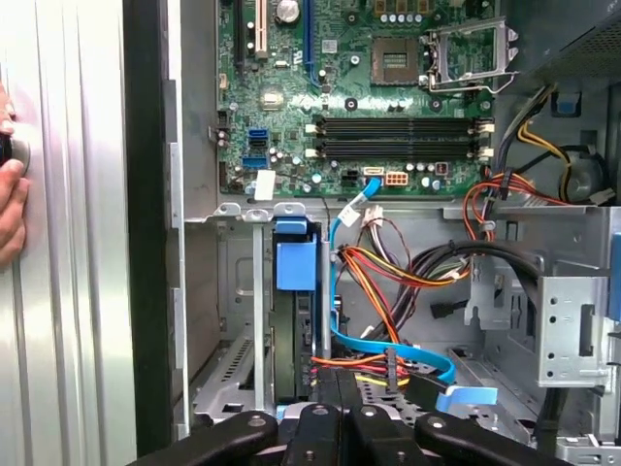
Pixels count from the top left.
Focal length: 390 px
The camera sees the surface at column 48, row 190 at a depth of 0.372 meters.
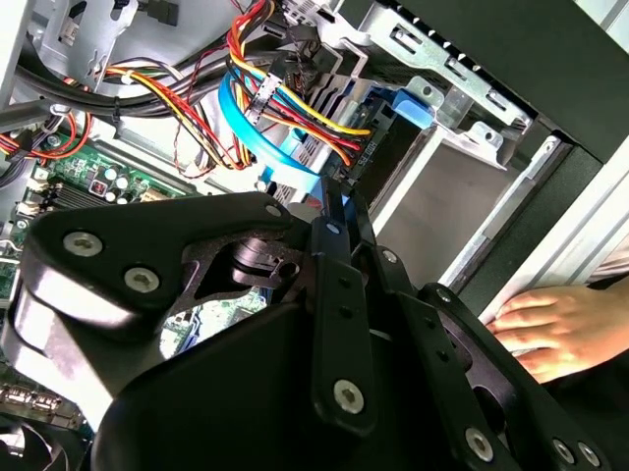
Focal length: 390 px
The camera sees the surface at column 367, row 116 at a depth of 0.168 meters.
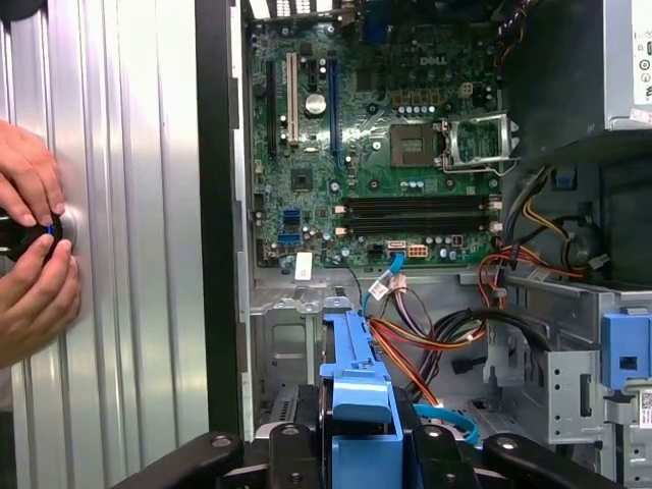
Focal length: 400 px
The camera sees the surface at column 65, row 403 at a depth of 0.424 meters.
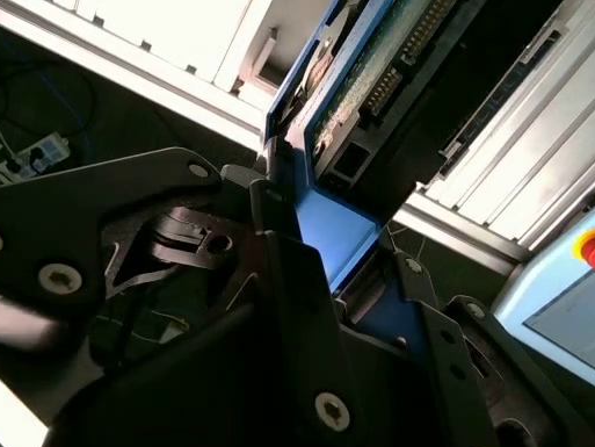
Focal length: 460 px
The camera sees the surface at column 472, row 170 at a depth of 0.433 meters.
